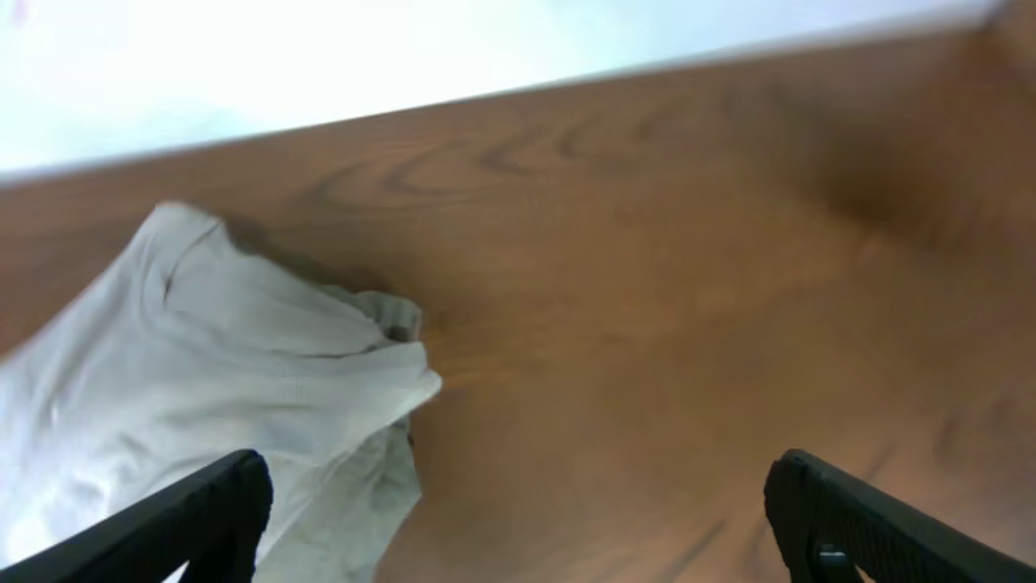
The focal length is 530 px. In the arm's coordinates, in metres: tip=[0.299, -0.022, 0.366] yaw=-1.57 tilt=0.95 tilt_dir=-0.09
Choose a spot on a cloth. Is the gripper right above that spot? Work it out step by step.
Cloth: pixel (206, 358)
Going straight down, the gripper lands at: (460, 550)
Error right in the picture: about -0.158 m
Error up in the picture: about 0.092 m
Picture right, in the arm's axes = (cos(yaw), sin(yaw)) = (cos(-1.57), sin(-1.57)) = (0.001, -1.000)
Picture up, in the arm's axes = (-sin(yaw), cos(yaw)) = (1.000, 0.001)
Move = error right * picture right + error up * picture up = -0.158 * (0.001, -1.000) + 0.092 * (1.000, 0.001) = (0.092, 0.158) m
New position = tip + move = (0.299, -0.022) + (0.092, 0.158) = (0.391, 0.136) m
Distance to move = sqrt(0.092^2 + 0.158^2) = 0.183 m
Lined up (within 0.02 m)? 0.183 >= 0.02, so no
